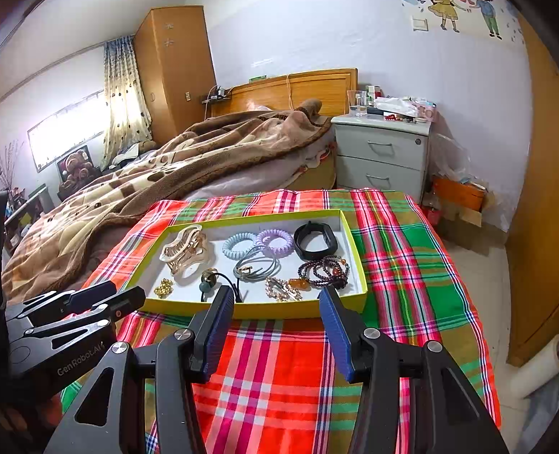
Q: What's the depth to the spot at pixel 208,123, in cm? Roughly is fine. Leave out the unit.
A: 134
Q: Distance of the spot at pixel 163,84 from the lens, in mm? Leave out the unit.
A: 1489
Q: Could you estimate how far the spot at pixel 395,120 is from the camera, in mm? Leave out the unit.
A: 729
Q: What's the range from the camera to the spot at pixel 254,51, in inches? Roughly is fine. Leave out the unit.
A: 55
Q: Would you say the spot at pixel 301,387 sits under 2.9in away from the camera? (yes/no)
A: no
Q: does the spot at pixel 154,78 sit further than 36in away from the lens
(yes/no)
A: yes
